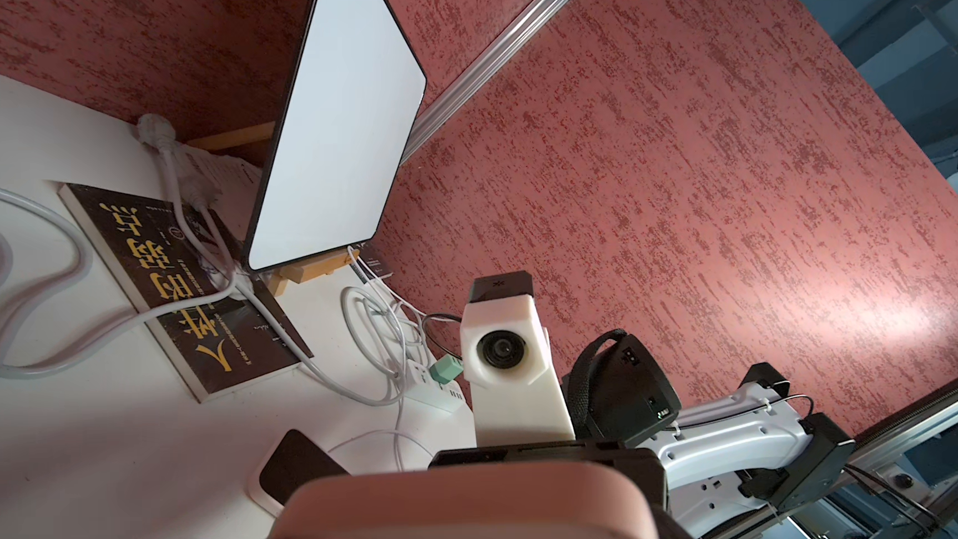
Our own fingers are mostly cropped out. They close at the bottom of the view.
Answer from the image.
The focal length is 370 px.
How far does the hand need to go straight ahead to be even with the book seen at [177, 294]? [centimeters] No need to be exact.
~25cm.
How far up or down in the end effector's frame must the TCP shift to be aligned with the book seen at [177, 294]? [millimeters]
Down 49mm.
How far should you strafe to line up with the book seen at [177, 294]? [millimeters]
Left 268mm.
